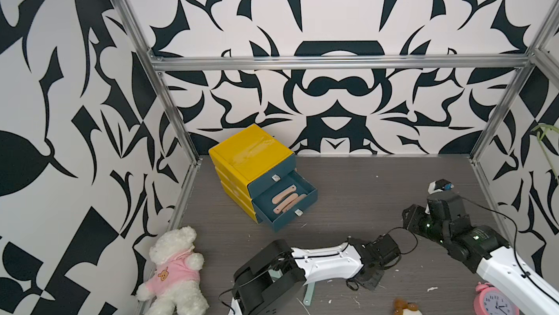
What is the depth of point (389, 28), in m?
0.878
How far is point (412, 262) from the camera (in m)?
0.751
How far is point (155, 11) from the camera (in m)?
0.841
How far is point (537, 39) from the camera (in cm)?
88.7
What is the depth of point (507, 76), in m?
0.996
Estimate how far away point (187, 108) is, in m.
1.102
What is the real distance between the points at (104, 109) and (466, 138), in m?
1.223
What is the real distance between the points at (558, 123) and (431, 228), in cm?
53.8
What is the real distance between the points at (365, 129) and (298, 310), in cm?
70.8
